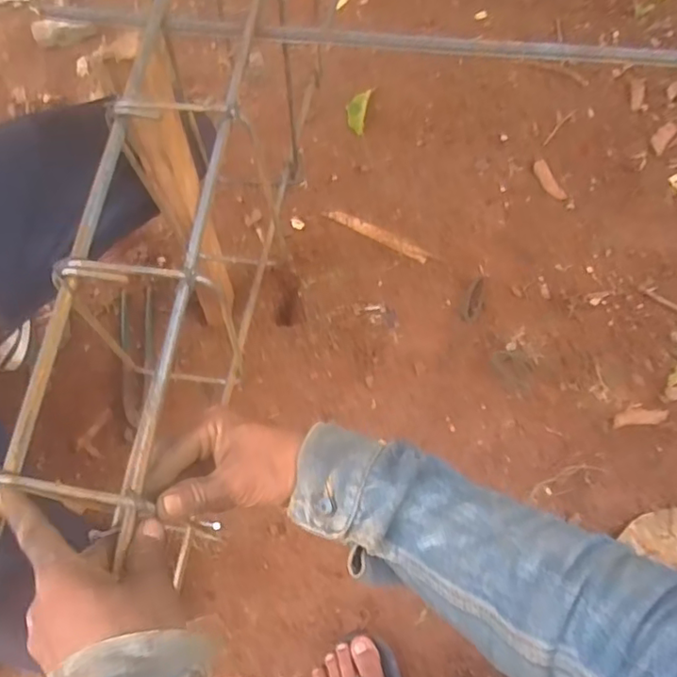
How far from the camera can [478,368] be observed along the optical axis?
0.802m

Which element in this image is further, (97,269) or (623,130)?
(623,130)

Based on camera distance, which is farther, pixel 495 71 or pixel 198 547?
pixel 495 71

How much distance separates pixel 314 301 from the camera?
2.831ft

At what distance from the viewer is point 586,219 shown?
2.922ft

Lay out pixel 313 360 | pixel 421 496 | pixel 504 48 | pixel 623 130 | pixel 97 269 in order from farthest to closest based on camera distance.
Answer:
pixel 623 130 > pixel 313 360 > pixel 504 48 > pixel 97 269 > pixel 421 496

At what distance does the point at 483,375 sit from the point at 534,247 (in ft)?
0.731

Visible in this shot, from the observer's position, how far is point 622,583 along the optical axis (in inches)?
11.52

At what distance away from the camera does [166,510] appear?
35.4cm

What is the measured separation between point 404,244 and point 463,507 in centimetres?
60.6

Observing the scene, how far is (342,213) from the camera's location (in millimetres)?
926

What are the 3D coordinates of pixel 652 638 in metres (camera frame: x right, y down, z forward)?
(0.147, 0.140, 0.274)

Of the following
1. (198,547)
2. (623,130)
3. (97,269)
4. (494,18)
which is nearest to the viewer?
(97,269)

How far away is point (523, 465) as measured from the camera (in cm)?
75.6

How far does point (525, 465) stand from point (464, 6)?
32.60 inches

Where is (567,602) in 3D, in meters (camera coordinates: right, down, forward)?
(0.115, 0.133, 0.296)

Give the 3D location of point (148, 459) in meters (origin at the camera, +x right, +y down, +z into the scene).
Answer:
(-0.118, 0.075, 0.366)

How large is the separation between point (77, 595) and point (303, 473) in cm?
13.9

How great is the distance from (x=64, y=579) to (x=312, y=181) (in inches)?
30.05

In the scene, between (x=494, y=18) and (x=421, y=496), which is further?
(x=494, y=18)

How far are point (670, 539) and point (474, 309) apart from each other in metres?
0.373

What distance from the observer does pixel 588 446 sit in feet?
2.482

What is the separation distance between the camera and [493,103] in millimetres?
978
